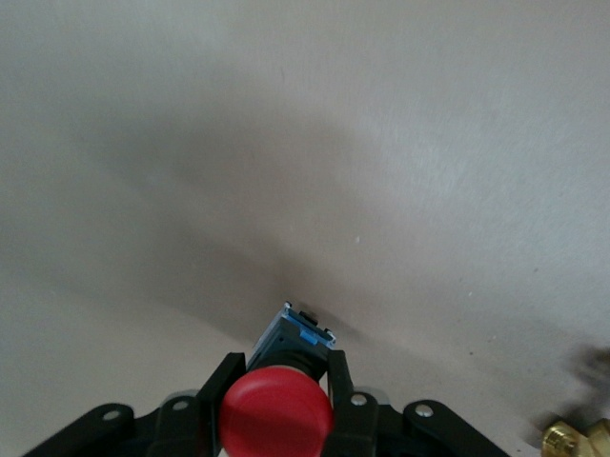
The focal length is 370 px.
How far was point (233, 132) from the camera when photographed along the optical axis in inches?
7.33

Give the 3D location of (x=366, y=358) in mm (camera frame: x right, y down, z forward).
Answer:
(34, 72, 211)

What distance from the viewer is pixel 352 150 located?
0.184 metres

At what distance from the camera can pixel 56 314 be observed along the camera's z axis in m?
0.219

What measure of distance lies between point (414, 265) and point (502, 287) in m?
0.049

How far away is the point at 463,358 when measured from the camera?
0.207 metres

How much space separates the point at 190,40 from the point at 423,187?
135mm

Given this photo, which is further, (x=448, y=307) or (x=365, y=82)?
(x=448, y=307)

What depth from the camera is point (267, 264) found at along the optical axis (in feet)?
0.662

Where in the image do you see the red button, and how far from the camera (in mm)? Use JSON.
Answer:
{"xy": [276, 414], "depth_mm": 118}

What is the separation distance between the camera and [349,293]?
0.665ft

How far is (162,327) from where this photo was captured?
21.6 centimetres

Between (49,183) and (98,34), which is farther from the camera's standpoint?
(49,183)

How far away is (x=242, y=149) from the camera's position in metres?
0.188

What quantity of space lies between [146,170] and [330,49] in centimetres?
11.2

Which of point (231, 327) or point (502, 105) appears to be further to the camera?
point (231, 327)

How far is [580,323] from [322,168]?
162 millimetres

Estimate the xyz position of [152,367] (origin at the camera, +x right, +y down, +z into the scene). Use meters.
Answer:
(-0.095, 0.082, 0.223)
